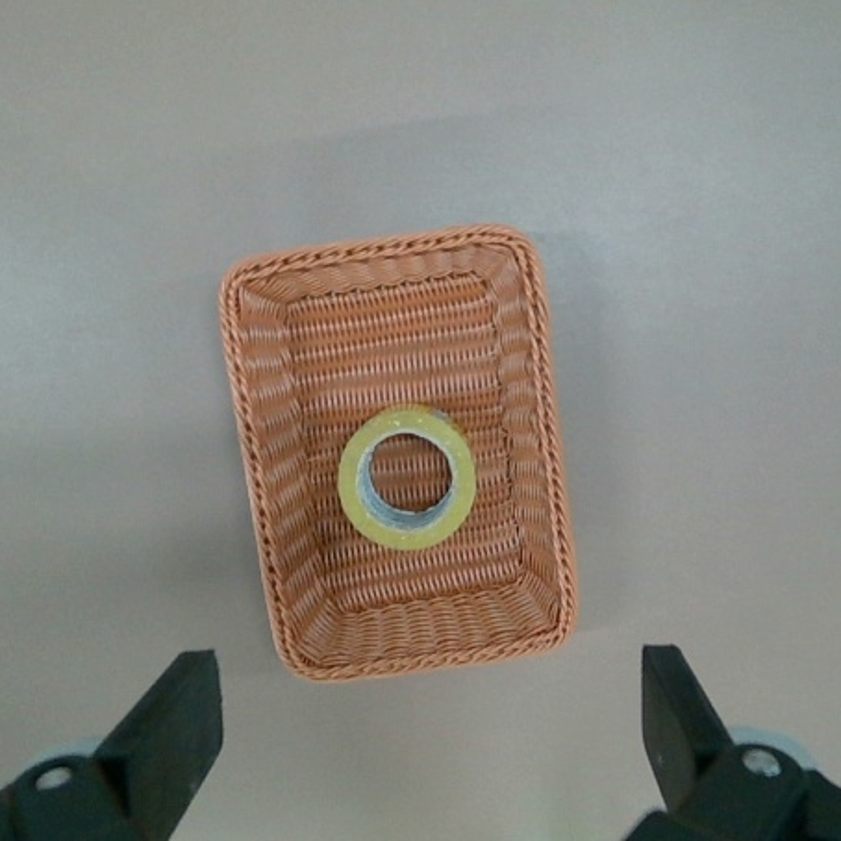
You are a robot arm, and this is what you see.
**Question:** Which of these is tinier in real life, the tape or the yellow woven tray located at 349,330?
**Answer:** tape

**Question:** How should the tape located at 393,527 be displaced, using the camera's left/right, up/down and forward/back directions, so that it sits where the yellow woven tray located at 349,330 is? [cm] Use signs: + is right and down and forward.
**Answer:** [-3.8, -16.0, +1.3]

